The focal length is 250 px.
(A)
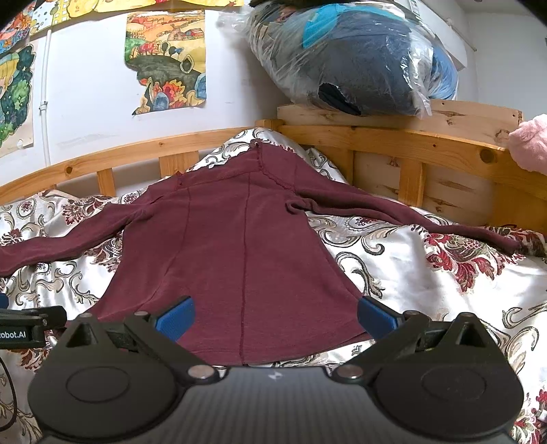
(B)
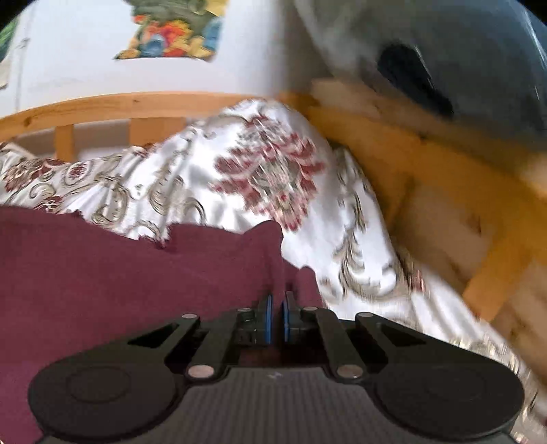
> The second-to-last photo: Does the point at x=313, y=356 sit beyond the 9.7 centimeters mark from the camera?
yes
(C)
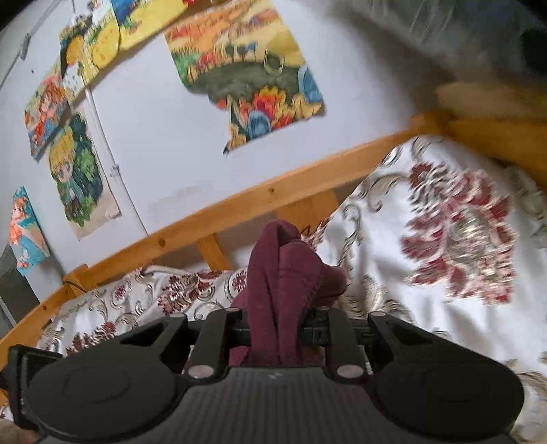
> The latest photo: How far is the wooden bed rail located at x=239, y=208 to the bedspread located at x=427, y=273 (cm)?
36.4
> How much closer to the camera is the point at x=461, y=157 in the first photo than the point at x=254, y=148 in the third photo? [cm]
20.4
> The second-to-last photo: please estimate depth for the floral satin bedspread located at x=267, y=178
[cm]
32.8
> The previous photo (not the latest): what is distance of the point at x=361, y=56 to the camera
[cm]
24.6
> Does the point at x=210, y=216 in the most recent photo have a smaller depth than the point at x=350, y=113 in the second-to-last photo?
no
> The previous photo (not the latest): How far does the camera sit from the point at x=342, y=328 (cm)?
8.0
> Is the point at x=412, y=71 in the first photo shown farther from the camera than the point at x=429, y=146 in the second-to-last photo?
yes
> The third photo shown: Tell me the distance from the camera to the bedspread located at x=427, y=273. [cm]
23.0
